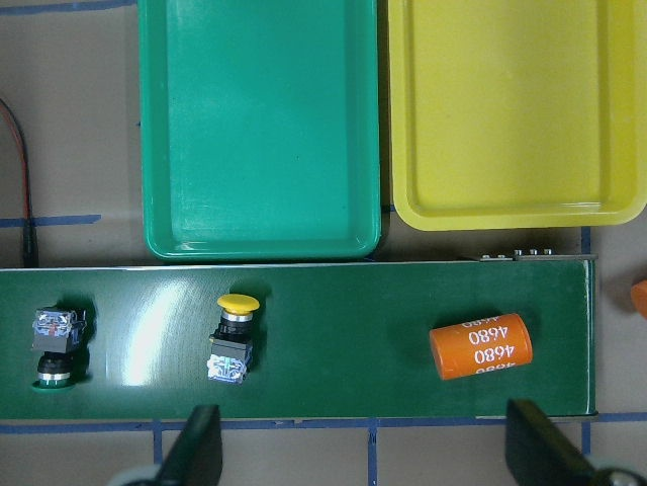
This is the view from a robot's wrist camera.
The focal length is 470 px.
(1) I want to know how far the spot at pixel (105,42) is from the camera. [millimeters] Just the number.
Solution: 522
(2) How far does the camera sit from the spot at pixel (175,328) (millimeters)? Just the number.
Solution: 461
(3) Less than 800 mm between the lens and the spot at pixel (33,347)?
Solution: Yes
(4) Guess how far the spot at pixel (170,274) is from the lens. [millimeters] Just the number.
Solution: 458
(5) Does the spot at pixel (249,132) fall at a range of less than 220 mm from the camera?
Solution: No
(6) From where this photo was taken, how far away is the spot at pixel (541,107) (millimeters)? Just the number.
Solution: 508
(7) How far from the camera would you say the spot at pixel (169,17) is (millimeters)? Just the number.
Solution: 515
